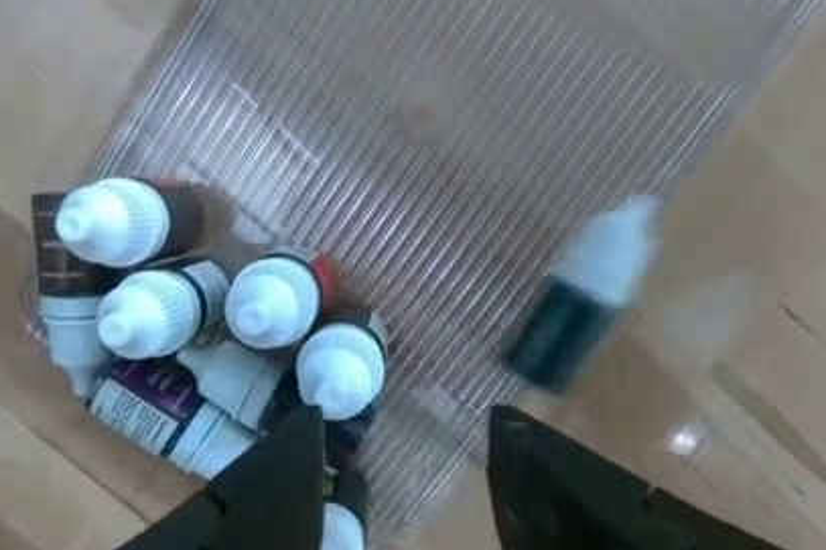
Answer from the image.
How far is the cap at (272, 303) from the fingertips, broken down into sideways, up-down and forward-back?
(A) 2.5 centimetres to the right / 1.5 centimetres up / 2.1 centimetres forward (B) 2.5 centimetres to the left / 1.5 centimetres up / 2.1 centimetres forward
Answer: (B) 2.5 centimetres to the left / 1.5 centimetres up / 2.1 centimetres forward
Calculate the tool-frame translation, excluding approach, that aligns the gripper with the small bottle at (128, 222).
(A) 5.4 centimetres to the left / 2.8 centimetres down (B) 5.4 centimetres to the right / 2.8 centimetres down (C) 5.4 centimetres to the left / 2.8 centimetres up (D) 5.4 centimetres to the right / 2.8 centimetres up
Answer: (C) 5.4 centimetres to the left / 2.8 centimetres up
